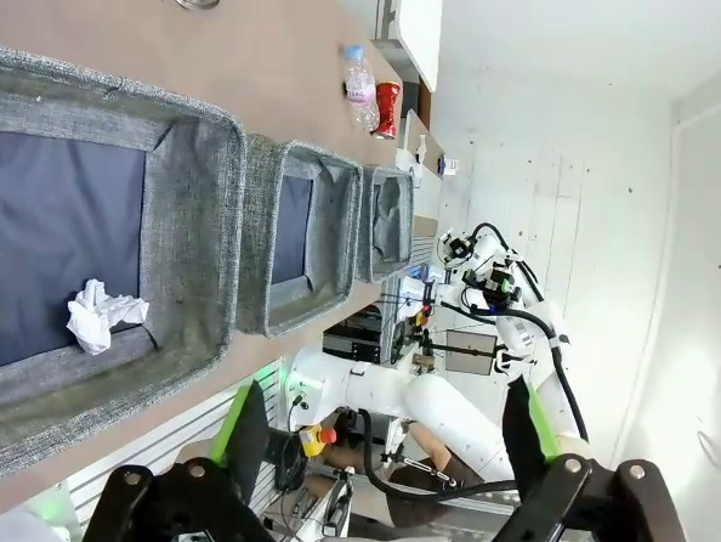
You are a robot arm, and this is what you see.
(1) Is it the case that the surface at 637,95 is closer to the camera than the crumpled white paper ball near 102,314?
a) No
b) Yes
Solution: a
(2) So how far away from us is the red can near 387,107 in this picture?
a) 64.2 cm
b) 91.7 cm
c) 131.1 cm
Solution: b
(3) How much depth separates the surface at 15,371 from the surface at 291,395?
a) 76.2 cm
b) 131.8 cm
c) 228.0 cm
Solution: a
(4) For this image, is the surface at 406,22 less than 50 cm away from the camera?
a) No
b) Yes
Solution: a
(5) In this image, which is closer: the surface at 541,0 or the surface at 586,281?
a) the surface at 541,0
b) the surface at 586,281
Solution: a
